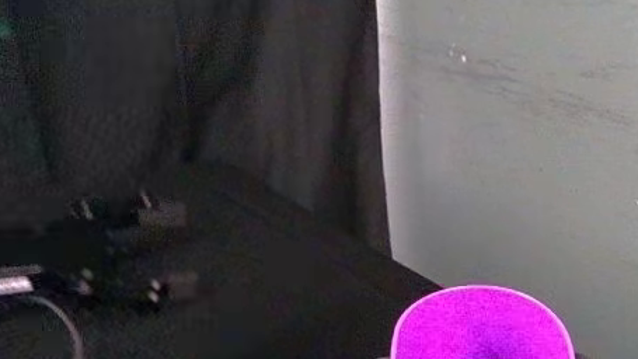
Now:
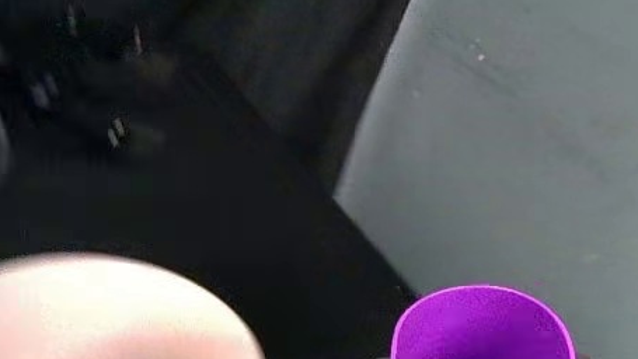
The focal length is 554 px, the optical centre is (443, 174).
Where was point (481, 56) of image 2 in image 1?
[463, 57]
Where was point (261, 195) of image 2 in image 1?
[309, 275]
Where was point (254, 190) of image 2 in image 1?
[302, 272]
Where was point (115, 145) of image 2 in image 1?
[157, 300]
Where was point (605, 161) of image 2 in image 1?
[613, 109]
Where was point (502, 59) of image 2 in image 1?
[482, 52]
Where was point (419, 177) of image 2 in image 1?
[456, 188]
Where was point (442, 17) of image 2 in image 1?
[414, 36]
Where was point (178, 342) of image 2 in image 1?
out of view
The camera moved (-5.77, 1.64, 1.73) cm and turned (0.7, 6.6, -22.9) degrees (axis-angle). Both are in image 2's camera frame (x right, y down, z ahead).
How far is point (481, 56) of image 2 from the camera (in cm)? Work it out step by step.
In image 1: (463, 57)
Lens distortion: small
Corrected for the turn = (463, 57) rotated by (-0.7, -6.6, 22.9) degrees = (443, 68)
Disparity in x = 443 − 481 = -38 px
Pixels from centre = 443 − 443 = 0 px
Depth = (focal length × move right − pixels from centre × move ahead) / disparity = (554 × (-5.77) − 0 × 1.73) / (-38) = (-3196.58 − 0) / (-38) = -3196.58 / (-38) = 84.1 cm
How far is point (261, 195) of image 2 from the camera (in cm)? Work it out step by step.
In image 1: (309, 275)
Lens distortion: small
Corrected for the turn = (309, 275) rotated by (-0.7, -6.6, 22.9) degrees = (209, 210)
Disparity in x = 209 − 261 = -52 px
Pixels from centre = 209 − 443 = -234 px
Depth = (focal length × move right − pixels from centre × move ahead) / disparity = (554 × (-5.77) − (-234) × 1.73) / (-52) = (-3196.58 − (-404.82)) / (-52) = -2791.76 / (-52) = 53.7 cm
